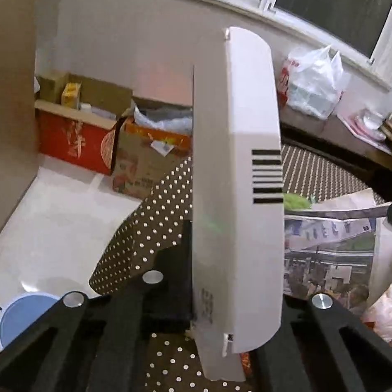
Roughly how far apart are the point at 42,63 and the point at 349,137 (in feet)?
5.258

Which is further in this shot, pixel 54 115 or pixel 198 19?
pixel 54 115

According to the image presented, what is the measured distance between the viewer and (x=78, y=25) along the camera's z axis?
0.950 m

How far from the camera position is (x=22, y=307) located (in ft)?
1.705

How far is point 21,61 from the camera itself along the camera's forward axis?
0.651 meters

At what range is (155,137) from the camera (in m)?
1.019

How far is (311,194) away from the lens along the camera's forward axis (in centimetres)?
39.6

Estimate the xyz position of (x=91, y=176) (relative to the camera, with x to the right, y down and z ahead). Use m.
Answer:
(-0.535, -0.094, 1.232)

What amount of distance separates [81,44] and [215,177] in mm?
1343

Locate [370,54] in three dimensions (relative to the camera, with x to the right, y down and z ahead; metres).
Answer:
(0.956, -0.734, 0.983)

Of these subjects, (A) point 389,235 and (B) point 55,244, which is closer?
(A) point 389,235

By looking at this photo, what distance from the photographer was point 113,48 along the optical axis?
103.2 centimetres

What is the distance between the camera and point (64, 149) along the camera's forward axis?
1.165 metres

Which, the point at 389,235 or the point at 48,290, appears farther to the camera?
the point at 48,290

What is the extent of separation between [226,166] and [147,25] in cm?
118.8

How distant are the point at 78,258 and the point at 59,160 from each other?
0.598 m

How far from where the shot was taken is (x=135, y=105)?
3.412ft
